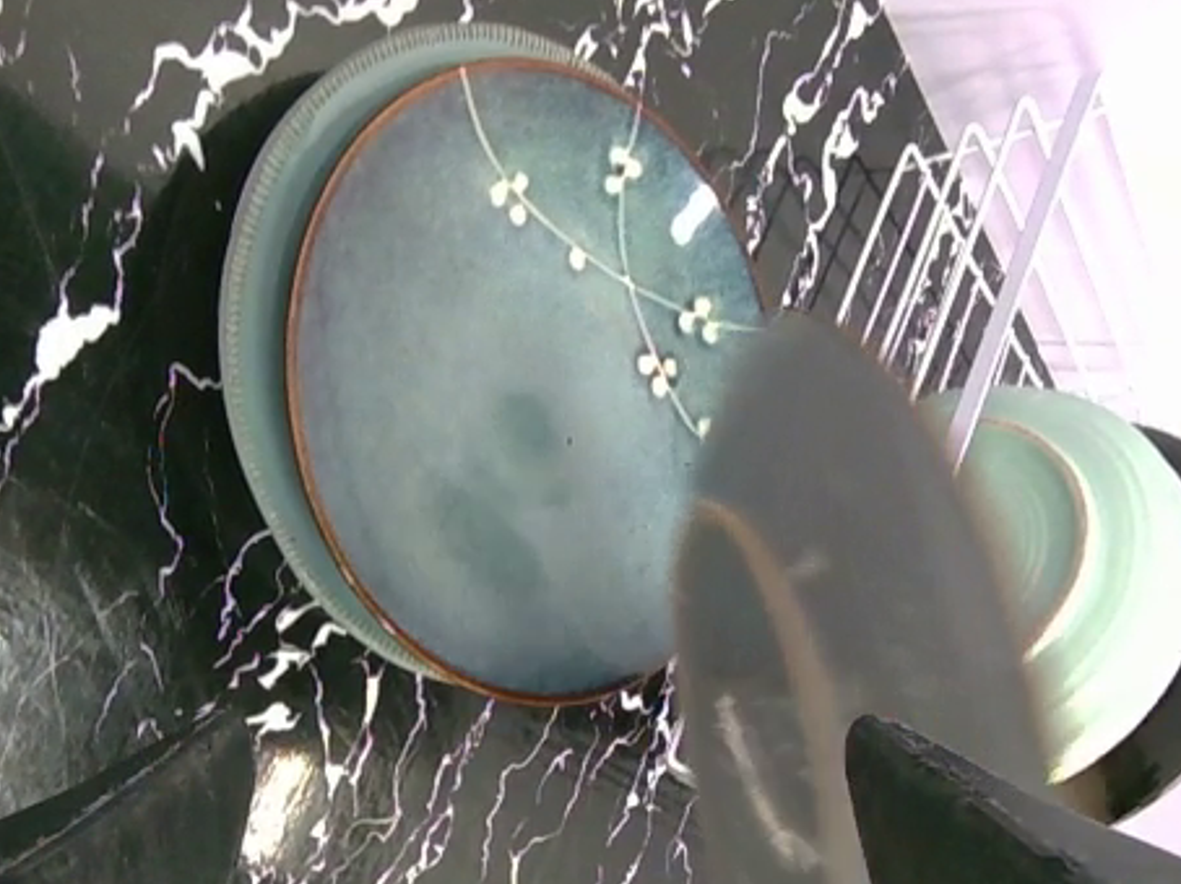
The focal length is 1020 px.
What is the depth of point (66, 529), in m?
0.290
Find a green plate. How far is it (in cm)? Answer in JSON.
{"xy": [1093, 521], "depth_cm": 39.1}
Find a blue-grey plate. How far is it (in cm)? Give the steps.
Position in the image: (526, 302)
Opposite edges: (428, 667), (588, 74)
Size in the image = √((588 − 428)² + (667 − 74)²) = 614 px
Physical size ≈ 20.3 cm
Distance = focal length × physical size / size in the image = 1020 × 20.3 / 614 = 33.7 cm
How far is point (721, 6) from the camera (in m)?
0.453
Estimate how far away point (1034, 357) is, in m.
0.704
